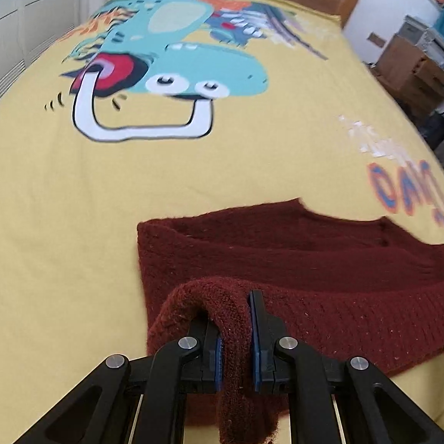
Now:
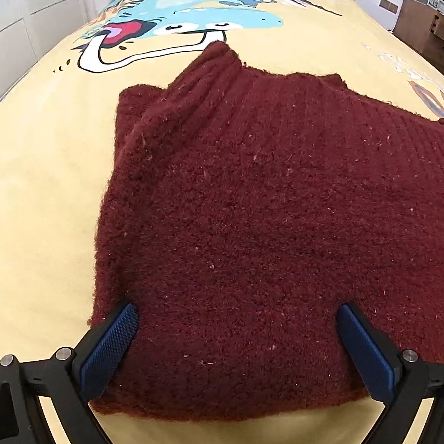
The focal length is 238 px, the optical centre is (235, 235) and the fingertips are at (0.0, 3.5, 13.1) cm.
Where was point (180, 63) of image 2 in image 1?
[174, 159]
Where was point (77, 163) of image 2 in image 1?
[98, 265]
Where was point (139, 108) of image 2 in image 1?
[158, 248]
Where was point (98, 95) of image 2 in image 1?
[101, 180]
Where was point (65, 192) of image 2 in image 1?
[94, 288]
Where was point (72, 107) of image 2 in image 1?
[78, 188]
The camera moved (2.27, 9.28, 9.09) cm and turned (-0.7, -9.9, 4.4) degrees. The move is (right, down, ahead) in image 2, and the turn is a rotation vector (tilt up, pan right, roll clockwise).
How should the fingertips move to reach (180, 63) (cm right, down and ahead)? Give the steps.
Same point in image 1: (174, 159)
Lens distortion: too large to triangulate
Depth by eye ~ 21.4 cm
Right of the camera ~ -6.3 cm
Down from the camera ~ -19.7 cm
From the fingertips = (right, down, depth) - fingertips = (-6.3, -19.7, 21.4) - (0.0, 3.5, 13.1) = (-6.3, -23.2, 8.3) cm
If I closed now, would that point be between the fingertips? no
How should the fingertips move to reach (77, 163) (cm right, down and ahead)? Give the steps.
Same point in image 1: (98, 265)
Lens distortion: too large to triangulate
Depth by eye ~ 14.9 cm
Right of the camera ~ -12.4 cm
Down from the camera ~ -5.6 cm
From the fingertips = (right, down, depth) - fingertips = (-12.4, -5.6, 14.9) - (0.0, 3.5, 13.1) = (-12.4, -9.1, 1.8) cm
If I closed now, would that point be between the fingertips? no
